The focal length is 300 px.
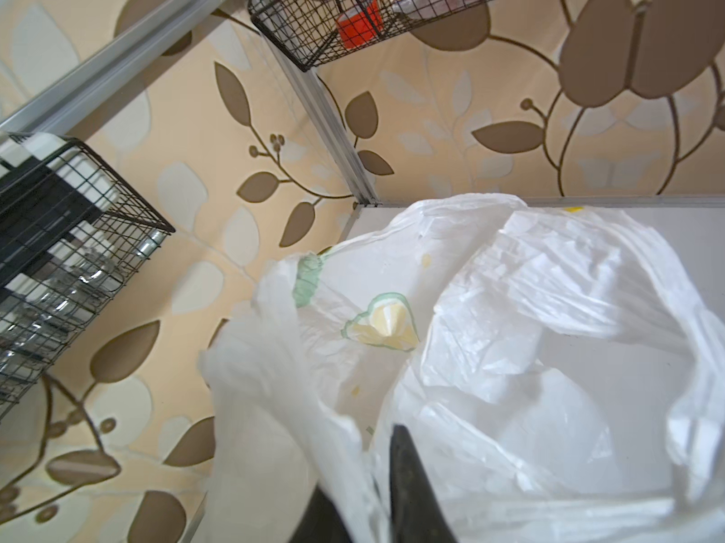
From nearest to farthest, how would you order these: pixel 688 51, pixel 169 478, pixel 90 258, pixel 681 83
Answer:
pixel 90 258 → pixel 688 51 → pixel 681 83 → pixel 169 478

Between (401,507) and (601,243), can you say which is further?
(601,243)

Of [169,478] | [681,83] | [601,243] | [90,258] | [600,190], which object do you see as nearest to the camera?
[601,243]

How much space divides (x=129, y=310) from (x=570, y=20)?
2.048 ft

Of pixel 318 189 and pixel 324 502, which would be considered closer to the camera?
pixel 324 502

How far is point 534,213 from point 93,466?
0.528m

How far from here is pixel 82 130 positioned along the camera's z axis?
340mm

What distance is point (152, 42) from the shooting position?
36.0 centimetres

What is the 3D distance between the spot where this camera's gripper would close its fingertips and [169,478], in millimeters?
505

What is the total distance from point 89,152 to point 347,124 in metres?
0.473

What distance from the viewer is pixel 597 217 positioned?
115 millimetres

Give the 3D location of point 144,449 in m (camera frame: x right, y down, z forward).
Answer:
(-0.291, 0.223, 0.419)

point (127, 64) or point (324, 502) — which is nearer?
point (324, 502)

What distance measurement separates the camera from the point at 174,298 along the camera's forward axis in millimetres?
431

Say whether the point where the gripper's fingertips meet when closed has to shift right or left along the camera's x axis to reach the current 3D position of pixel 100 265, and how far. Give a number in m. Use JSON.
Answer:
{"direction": "left", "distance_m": 0.196}

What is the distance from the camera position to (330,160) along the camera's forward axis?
0.645 m

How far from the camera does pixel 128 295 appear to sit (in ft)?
1.276

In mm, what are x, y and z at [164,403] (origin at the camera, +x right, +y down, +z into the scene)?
(-273, 172, 434)

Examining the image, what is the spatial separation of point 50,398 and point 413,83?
0.605 meters

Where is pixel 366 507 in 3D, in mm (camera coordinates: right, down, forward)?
(1, 48, 67)

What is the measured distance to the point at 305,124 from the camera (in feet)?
1.912

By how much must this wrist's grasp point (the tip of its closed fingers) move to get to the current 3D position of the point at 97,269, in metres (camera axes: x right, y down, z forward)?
(-0.197, -0.052, 0.137)

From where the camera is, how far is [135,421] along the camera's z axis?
0.408m

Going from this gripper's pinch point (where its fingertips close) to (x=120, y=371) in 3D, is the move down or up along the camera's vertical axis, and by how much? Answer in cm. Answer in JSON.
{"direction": "down", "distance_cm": 6.6}

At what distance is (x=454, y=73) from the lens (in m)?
0.446

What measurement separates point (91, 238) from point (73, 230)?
1.1cm

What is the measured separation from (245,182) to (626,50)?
53.4cm
